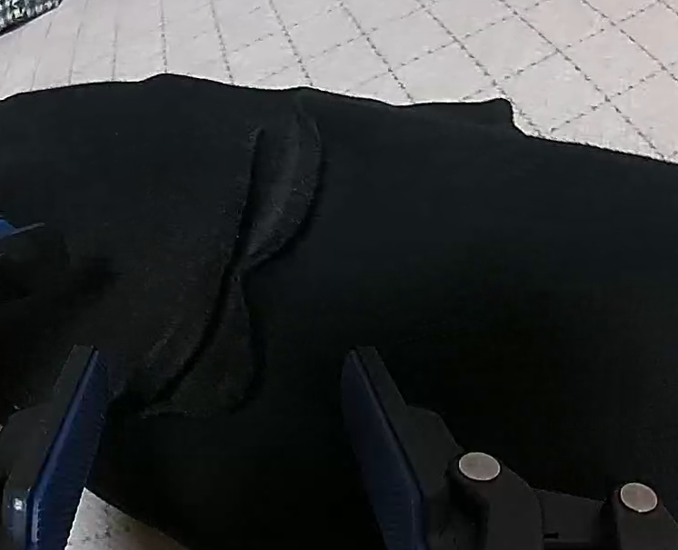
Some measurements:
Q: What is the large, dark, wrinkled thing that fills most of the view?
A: It is a piece of black fabric, possibly a garment.
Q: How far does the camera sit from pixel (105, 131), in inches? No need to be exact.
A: 8
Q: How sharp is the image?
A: Somewhat soft and grainy
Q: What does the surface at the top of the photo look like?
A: Whitish with a grid of crossing lines
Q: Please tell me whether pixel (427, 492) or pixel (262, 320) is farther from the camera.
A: pixel (262, 320)
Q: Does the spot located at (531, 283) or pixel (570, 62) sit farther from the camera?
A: pixel (570, 62)
